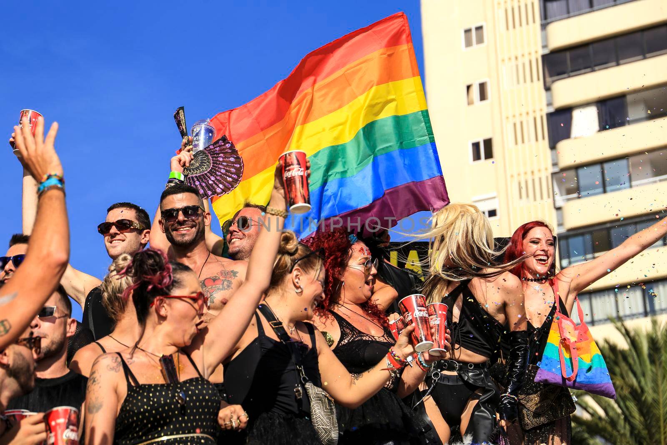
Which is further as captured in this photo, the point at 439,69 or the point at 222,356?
the point at 439,69

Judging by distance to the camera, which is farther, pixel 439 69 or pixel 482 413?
pixel 439 69

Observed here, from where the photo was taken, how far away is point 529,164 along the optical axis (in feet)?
116

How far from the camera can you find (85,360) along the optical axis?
16.4ft

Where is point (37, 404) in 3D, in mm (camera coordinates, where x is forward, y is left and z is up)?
(4664, 1527, -939)

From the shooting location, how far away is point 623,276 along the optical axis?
32.4m

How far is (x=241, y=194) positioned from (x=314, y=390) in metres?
4.71

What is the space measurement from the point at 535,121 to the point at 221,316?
3274 centimetres

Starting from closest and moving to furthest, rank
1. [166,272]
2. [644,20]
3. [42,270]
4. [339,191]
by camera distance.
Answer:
[42,270] < [166,272] < [339,191] < [644,20]

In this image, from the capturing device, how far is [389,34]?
363 inches

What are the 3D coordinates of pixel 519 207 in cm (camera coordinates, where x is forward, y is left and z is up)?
(3544, -728, 59)

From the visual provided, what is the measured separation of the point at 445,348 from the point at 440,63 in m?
34.8

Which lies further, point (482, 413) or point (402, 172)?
point (402, 172)

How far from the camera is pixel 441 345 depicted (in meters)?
5.22

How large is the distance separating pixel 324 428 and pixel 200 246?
1.99 meters

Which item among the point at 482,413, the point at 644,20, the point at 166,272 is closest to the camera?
the point at 166,272

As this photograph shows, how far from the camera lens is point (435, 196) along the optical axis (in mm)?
8445

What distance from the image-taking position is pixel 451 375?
6.74 meters

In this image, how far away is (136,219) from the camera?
22.6ft

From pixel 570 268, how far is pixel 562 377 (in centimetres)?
105

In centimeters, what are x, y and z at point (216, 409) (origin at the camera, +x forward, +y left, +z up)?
(433, 56, -89)

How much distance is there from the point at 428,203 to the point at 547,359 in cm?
217

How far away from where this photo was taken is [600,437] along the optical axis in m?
18.9
